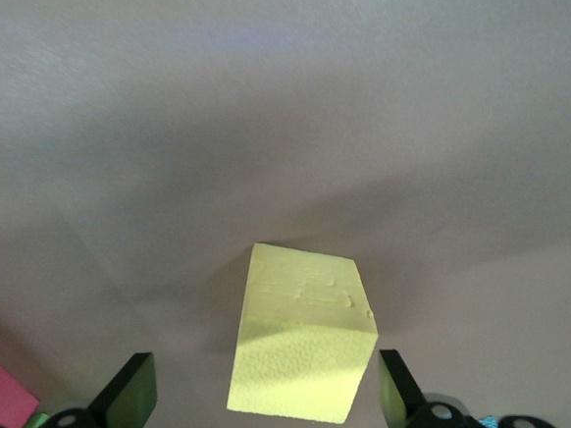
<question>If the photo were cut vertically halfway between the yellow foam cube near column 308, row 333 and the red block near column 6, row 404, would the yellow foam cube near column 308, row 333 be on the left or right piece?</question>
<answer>right</answer>
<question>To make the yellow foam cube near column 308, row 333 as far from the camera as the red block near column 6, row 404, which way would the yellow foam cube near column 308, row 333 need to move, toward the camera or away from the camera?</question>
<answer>away from the camera</answer>
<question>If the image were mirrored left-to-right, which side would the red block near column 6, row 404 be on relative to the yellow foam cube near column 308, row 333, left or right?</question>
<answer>right</answer>
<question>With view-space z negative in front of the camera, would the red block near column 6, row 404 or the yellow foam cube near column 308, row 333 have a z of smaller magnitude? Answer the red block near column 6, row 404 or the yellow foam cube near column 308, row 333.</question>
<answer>the yellow foam cube</answer>
